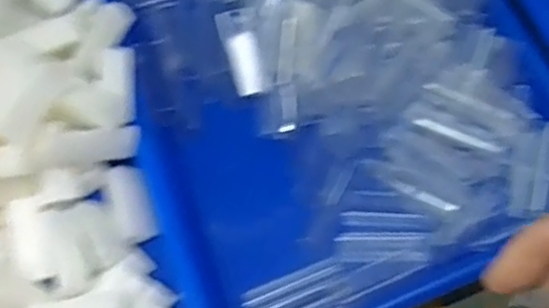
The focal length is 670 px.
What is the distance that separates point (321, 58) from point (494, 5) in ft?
0.40

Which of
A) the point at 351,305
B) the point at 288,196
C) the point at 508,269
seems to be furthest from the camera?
the point at 288,196

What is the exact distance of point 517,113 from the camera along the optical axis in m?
0.37

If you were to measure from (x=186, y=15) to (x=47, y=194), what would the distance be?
0.15 meters

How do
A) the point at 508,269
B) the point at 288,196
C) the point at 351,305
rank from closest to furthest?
the point at 508,269 < the point at 351,305 < the point at 288,196

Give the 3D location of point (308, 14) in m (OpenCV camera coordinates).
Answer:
(0.022, -0.086, 0.410)

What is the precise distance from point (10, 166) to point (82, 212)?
0.05 meters

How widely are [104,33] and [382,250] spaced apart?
21.4cm

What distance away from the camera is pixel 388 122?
38.8 cm

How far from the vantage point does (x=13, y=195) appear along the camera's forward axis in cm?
38.9

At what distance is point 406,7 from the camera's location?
40.9 cm

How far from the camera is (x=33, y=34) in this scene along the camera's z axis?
0.41m

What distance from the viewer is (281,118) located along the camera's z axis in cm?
40.8

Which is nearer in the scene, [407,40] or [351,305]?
[351,305]

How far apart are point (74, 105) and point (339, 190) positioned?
155 mm

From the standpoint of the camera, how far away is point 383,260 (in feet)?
1.20

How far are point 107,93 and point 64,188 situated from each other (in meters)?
0.06

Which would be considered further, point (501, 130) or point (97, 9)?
point (97, 9)

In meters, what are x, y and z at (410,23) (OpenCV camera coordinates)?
(0.084, -0.081, 0.404)

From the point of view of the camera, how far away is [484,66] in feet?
1.27

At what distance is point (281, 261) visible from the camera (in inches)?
14.93

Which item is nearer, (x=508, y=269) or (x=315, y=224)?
(x=508, y=269)

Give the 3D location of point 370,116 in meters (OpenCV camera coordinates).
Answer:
(0.057, -0.022, 0.391)
